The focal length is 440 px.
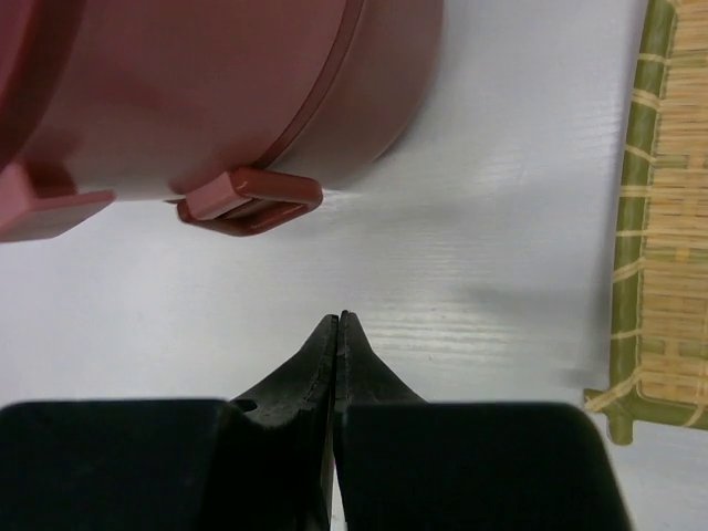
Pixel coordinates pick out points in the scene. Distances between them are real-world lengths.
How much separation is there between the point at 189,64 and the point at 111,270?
272mm

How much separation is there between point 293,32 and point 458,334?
15.2cm

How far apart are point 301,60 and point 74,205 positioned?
0.064 metres

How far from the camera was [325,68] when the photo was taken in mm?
120

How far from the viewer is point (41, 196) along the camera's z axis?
0.080 metres

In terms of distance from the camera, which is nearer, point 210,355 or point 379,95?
point 379,95

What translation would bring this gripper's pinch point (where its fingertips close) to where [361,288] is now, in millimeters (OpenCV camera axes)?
(8, -9, 79)

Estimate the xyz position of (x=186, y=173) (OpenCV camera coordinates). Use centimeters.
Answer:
(-4.4, -2.5, 11.2)

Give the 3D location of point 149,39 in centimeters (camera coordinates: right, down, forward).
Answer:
(-3.8, -4.2, 7.9)

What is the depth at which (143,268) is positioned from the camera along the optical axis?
299 millimetres

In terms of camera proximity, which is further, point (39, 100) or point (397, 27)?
point (397, 27)

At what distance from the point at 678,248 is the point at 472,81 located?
0.343ft

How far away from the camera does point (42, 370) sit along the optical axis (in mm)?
378

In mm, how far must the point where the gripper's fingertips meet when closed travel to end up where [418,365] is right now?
86

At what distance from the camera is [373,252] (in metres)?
0.222

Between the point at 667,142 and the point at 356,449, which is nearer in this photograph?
the point at 356,449

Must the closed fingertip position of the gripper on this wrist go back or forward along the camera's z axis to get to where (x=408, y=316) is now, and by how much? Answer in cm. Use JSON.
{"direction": "forward", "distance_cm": 7.0}

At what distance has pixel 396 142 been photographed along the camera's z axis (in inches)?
8.15

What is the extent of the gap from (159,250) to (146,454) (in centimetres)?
28.3

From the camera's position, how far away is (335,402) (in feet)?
0.267

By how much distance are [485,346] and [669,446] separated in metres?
0.082

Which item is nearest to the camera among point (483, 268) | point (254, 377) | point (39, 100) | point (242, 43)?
point (39, 100)

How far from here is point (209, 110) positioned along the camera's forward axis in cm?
9.8

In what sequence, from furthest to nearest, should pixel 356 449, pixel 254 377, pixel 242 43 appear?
pixel 254 377 > pixel 242 43 > pixel 356 449

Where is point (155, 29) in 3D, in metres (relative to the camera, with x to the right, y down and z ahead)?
(-0.037, -0.044, 0.079)

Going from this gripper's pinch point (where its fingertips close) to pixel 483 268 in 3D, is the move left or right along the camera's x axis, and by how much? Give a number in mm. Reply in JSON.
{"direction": "right", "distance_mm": 63}

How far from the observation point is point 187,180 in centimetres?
11.6
